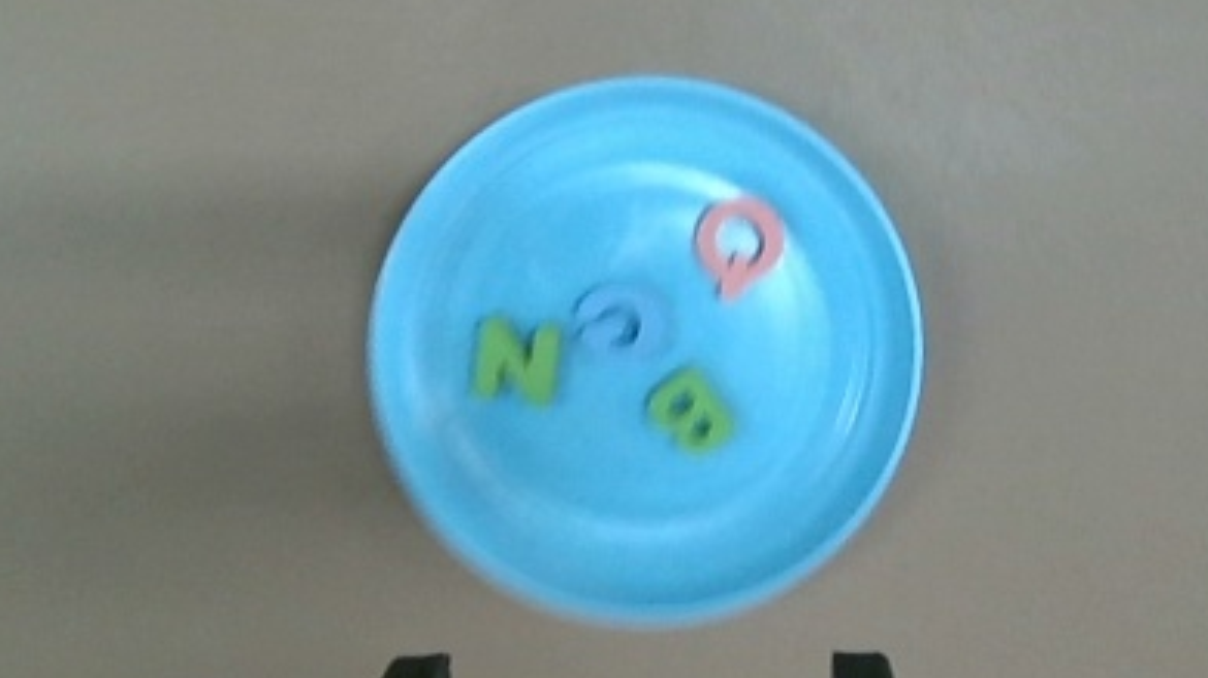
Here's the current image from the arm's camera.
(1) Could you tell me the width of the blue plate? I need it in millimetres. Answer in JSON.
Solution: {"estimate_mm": 198}
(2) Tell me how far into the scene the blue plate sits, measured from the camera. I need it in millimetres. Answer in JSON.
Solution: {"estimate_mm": 444}
